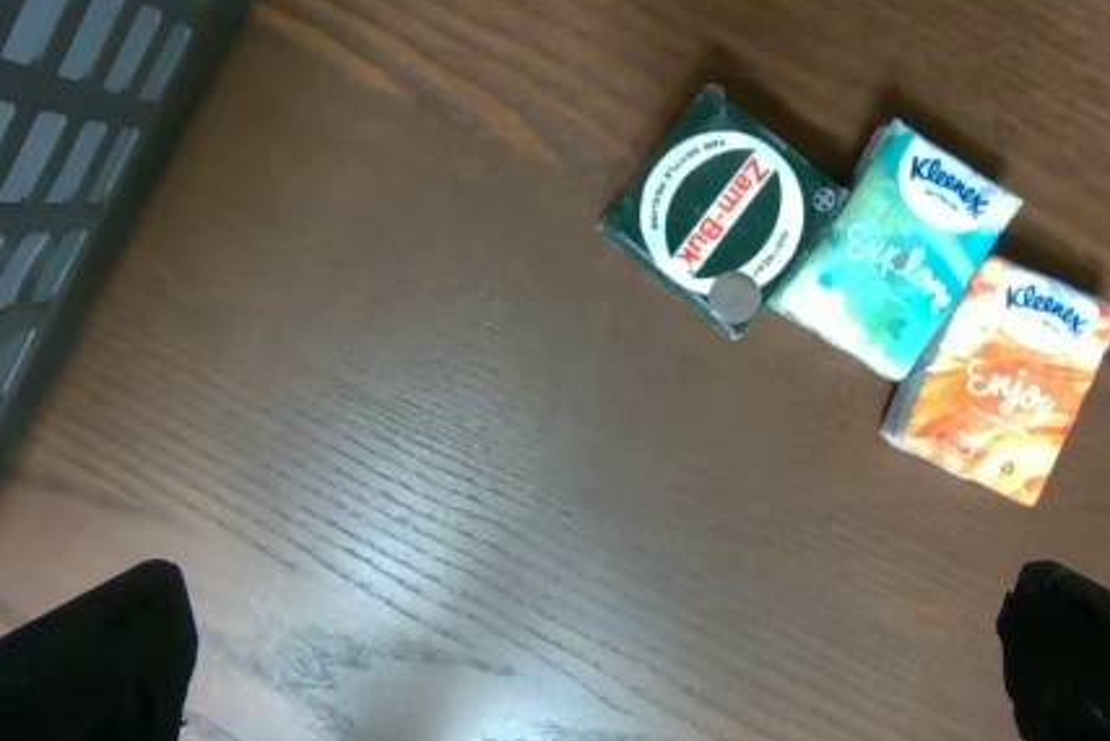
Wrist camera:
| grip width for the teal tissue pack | 1.9 inches |
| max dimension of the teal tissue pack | 2.9 inches |
